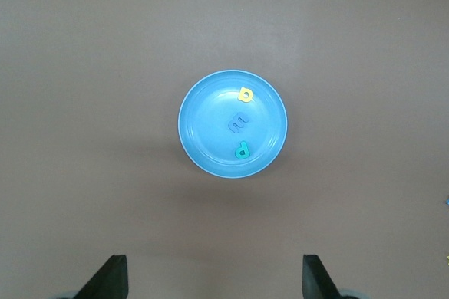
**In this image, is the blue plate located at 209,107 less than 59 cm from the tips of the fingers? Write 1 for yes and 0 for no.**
1

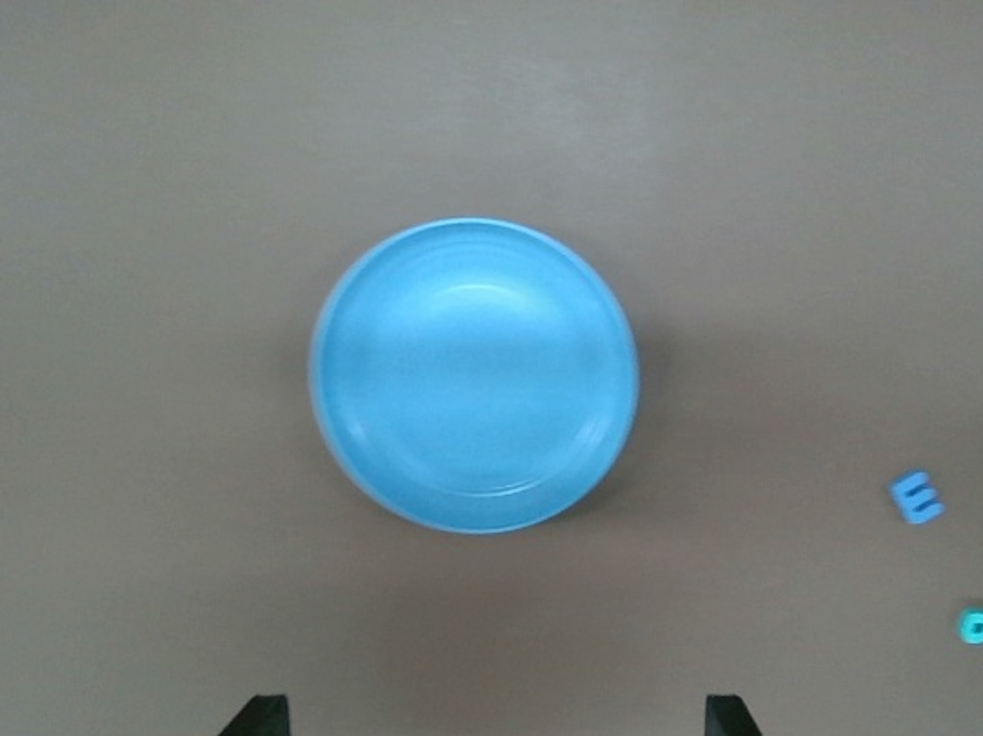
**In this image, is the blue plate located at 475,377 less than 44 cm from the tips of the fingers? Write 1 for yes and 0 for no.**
1

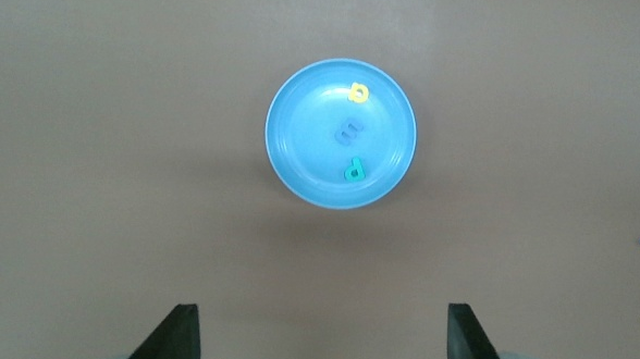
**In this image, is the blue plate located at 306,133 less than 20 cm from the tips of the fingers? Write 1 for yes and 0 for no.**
0

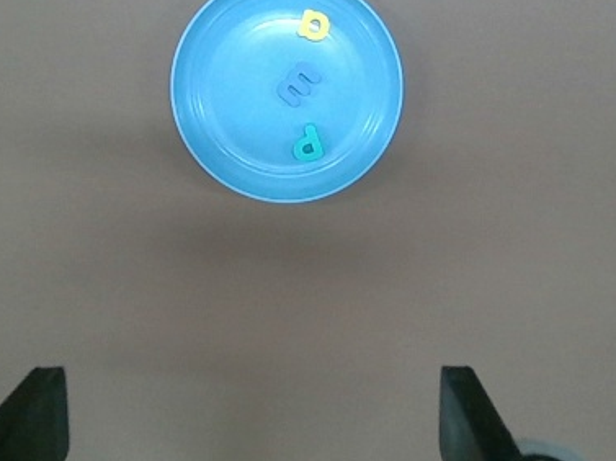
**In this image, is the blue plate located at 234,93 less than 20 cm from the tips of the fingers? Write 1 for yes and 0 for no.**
0

